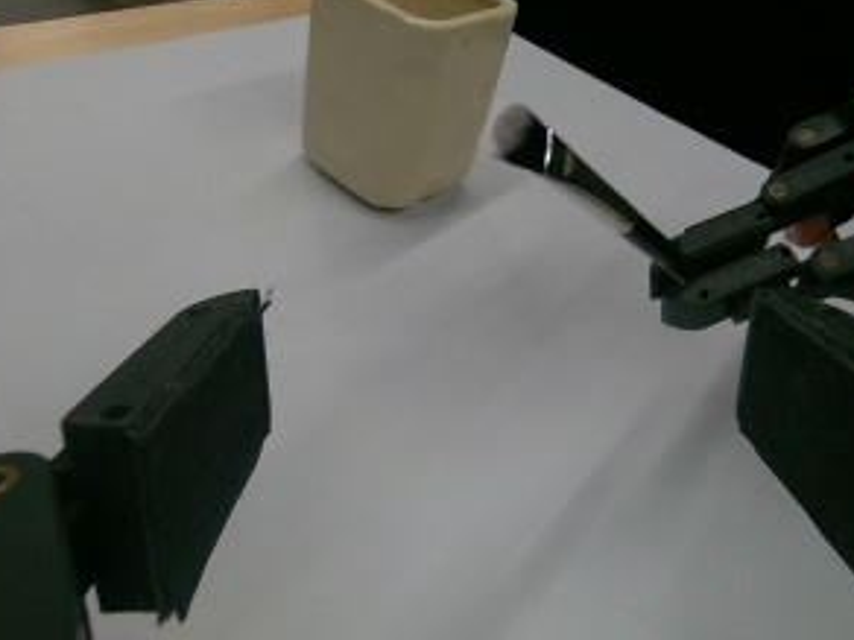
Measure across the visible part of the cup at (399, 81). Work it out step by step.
Actual size ~ 9.6 cm
Opposite edges: (308, 60), (491, 102)
Size in the image = sqrt((491 - 308)**2 + (102 - 60)**2) = 188 px
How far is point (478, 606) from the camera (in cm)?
20.8
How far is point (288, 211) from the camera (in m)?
0.33
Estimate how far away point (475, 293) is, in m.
0.32
